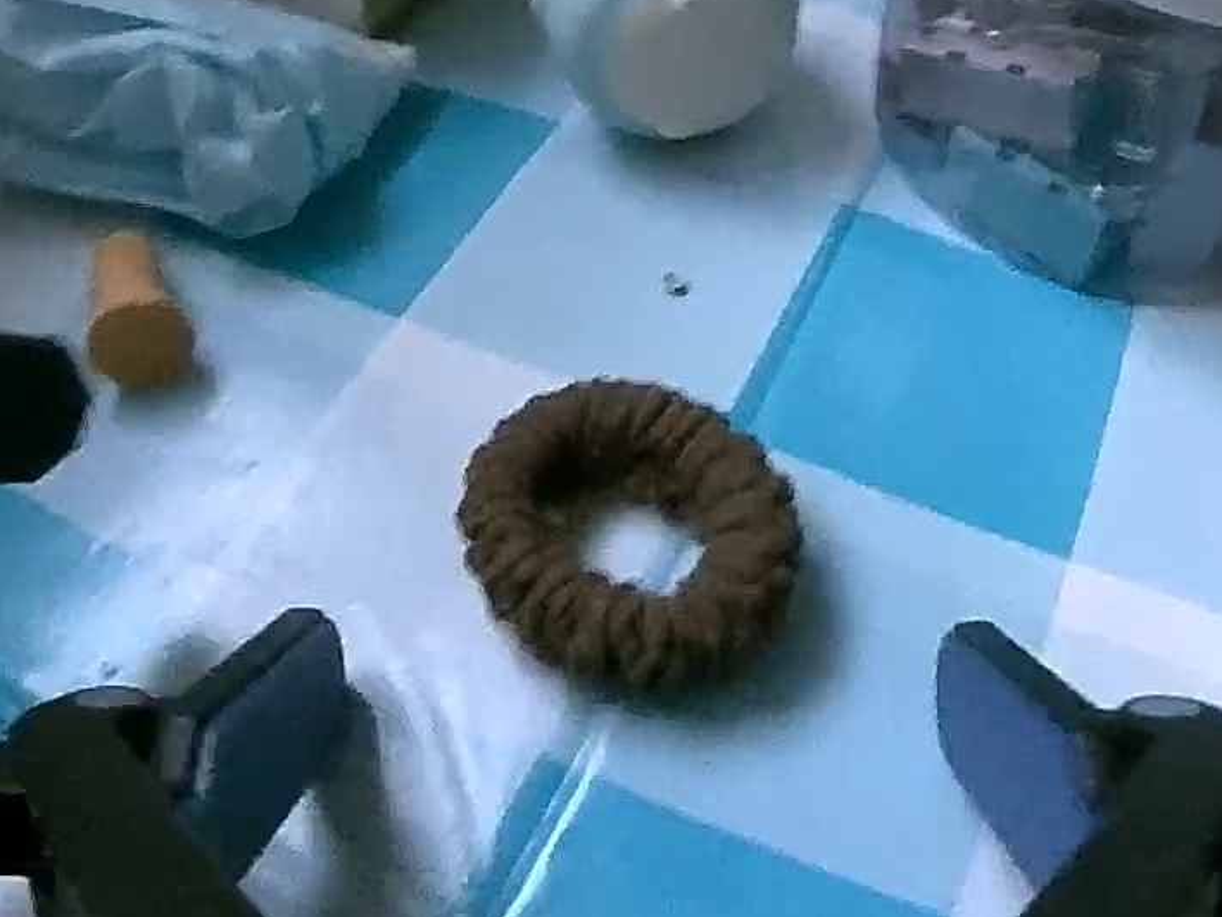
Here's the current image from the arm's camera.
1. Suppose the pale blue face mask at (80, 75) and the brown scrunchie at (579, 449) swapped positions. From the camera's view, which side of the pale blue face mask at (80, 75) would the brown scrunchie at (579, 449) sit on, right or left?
left
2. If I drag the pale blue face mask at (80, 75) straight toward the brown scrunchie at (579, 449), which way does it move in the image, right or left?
right
